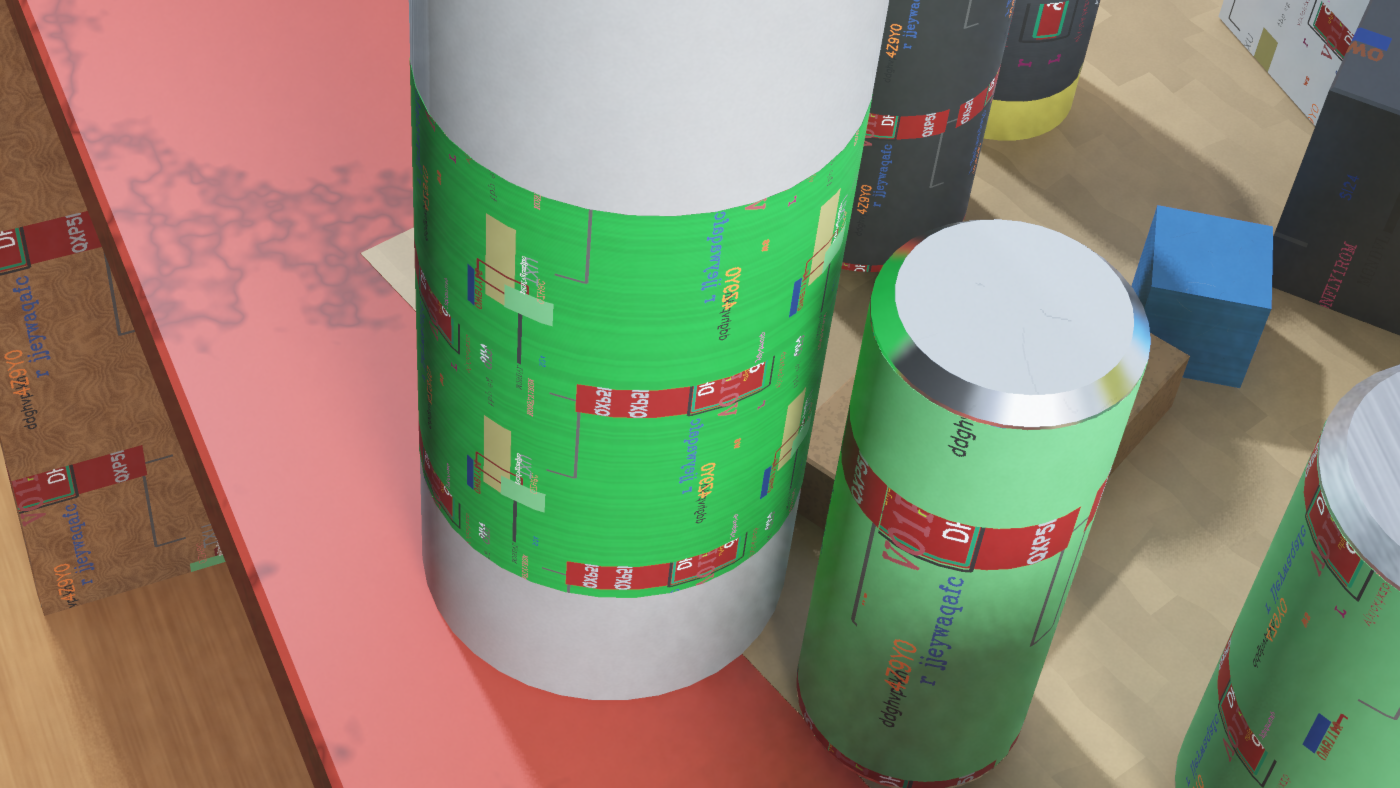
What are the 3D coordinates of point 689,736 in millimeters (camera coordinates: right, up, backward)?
(-2, -78, -508)

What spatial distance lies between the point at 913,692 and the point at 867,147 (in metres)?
0.159

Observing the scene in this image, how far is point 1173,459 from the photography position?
574mm

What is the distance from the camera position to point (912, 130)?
1.848 feet

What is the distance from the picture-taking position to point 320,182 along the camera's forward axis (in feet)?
2.021

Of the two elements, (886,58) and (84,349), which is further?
(84,349)

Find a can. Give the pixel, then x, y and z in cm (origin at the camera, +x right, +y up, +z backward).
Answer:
(964, 495), at (5.0, -1.9, -42.0)

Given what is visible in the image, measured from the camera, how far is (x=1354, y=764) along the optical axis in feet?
1.434

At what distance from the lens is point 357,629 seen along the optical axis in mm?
520

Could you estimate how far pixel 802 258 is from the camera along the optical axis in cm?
42.3

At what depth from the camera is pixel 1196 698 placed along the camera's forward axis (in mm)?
526

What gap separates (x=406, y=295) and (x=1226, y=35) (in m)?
0.272

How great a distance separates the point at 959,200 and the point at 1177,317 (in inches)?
2.60

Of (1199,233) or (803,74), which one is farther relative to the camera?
(1199,233)

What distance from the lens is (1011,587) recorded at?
1.451 feet

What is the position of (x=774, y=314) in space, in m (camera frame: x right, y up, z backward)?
(0.014, 0.015, -0.429)

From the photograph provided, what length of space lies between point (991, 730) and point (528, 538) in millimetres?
109
